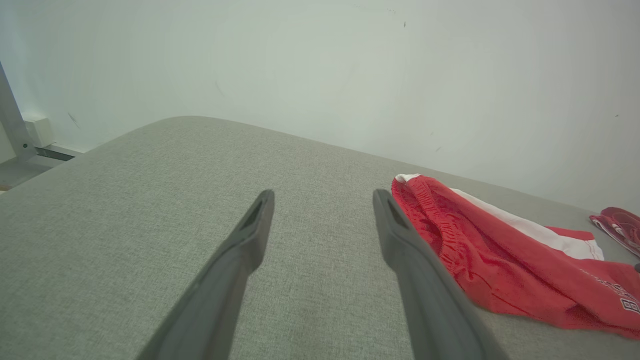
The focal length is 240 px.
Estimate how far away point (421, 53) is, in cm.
53.7
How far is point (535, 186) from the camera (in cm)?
66.3
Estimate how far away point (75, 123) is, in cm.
68.6
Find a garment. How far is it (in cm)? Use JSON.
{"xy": [516, 275], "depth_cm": 23.0}
